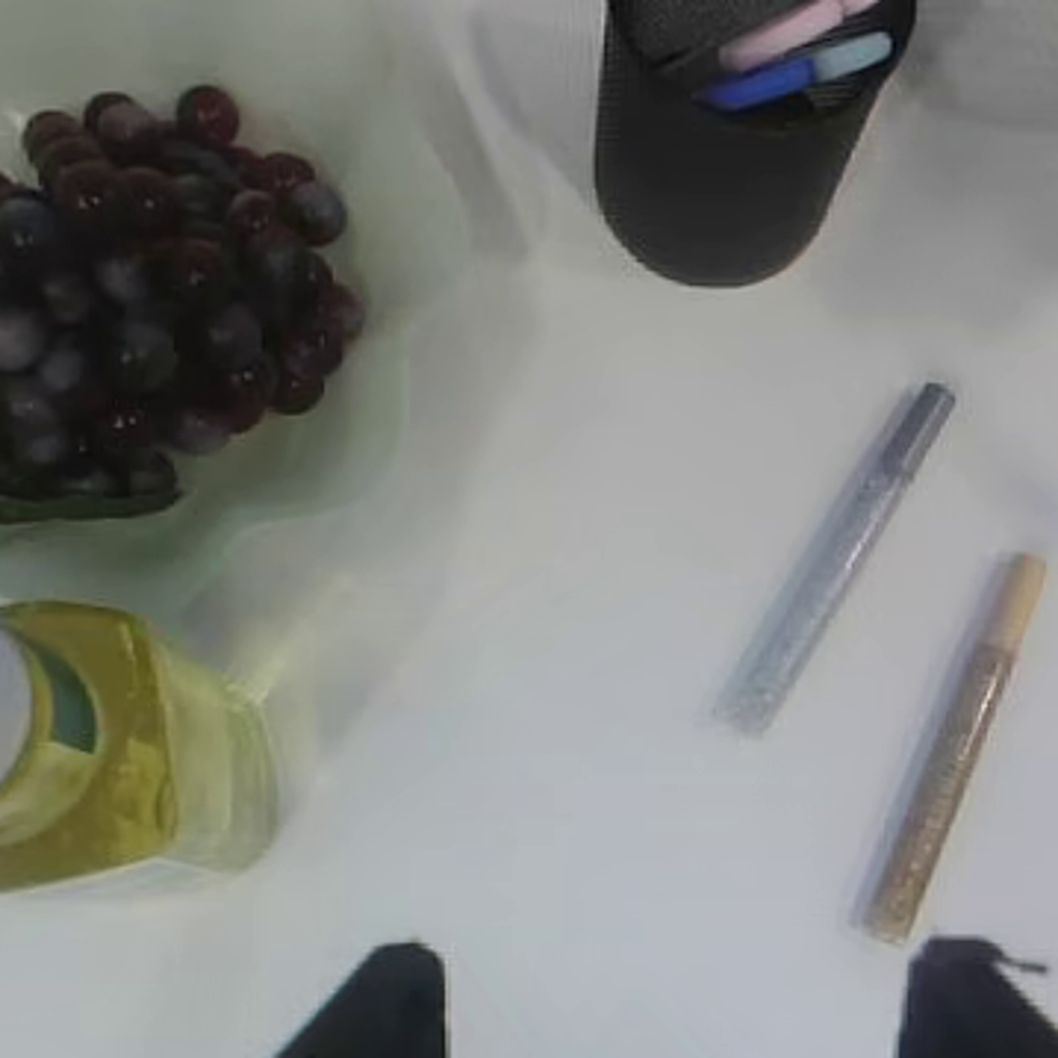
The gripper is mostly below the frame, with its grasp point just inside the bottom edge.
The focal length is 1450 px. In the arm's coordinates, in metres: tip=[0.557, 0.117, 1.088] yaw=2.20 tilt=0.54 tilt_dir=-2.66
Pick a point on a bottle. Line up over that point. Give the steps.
Bottle: at (1, 741)
Spot straight below the gripper: (563, 945)
Offset right in the image ~ -0.100 m
Offset up in the image ~ 0.038 m
Image right, in the arm's axes = (cos(yaw), sin(yaw)) = (cos(2.20), sin(2.20)) = (-0.589, 0.808)
Image up, in the arm's axes = (-sin(yaw), cos(yaw)) = (-0.808, -0.589)
Move = offset right * image right + offset up * image up = -0.100 * (-0.589, 0.808) + 0.038 * (-0.808, -0.589) = (0.028, -0.103) m
Goal = tip + move = (0.557, 0.117) + (0.028, -0.103) = (0.585, 0.014) m
Length of the move = sqrt(0.028**2 + (-0.103)**2) = 0.107 m
Lined up before the move (within 0.02 m)? 0.107 >= 0.02, so no
